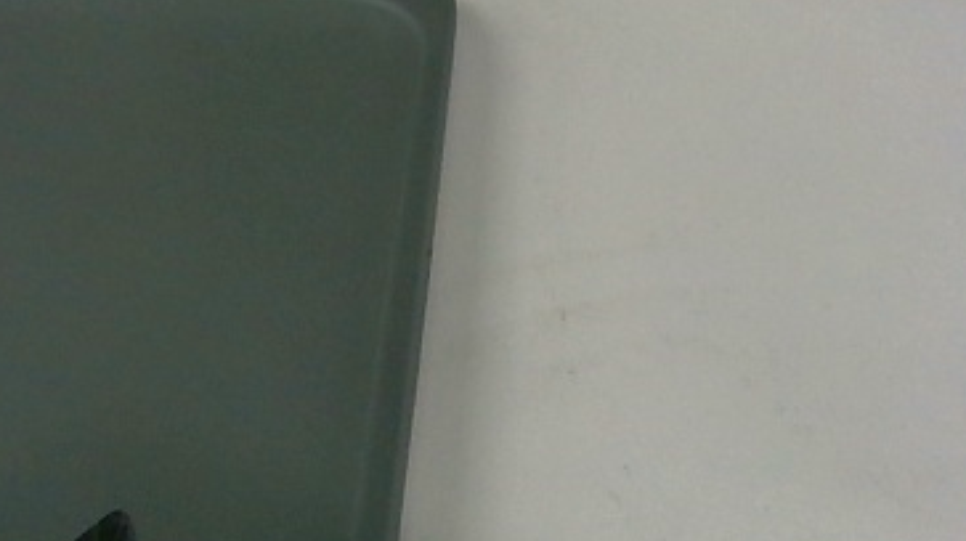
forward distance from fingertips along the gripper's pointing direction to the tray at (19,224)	15 cm
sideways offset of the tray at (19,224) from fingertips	12 cm to the left
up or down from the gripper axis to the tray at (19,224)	down
